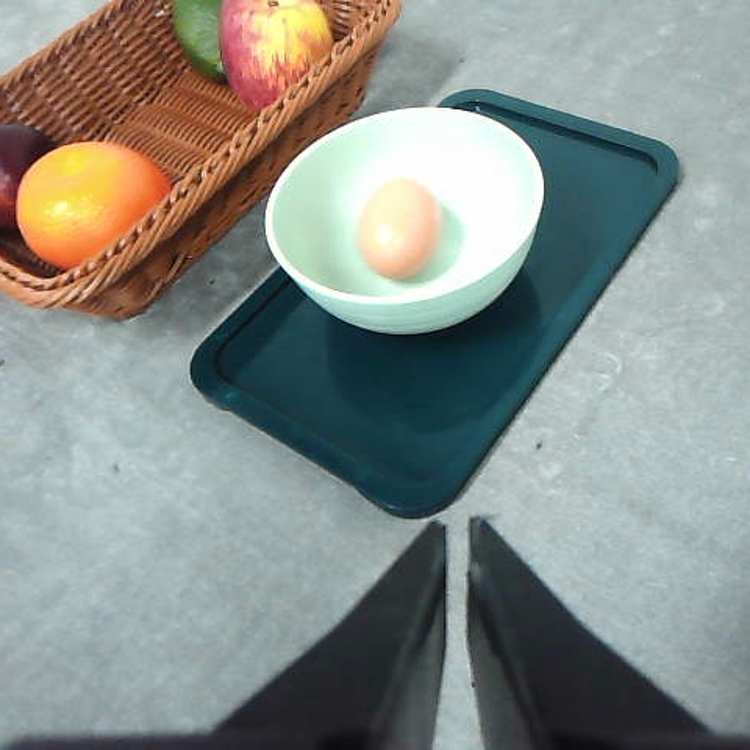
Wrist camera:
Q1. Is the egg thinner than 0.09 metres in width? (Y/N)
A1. Y

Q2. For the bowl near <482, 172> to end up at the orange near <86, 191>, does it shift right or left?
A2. left

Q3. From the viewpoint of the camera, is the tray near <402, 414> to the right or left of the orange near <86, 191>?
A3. right

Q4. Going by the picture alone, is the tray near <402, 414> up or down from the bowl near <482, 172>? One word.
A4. down

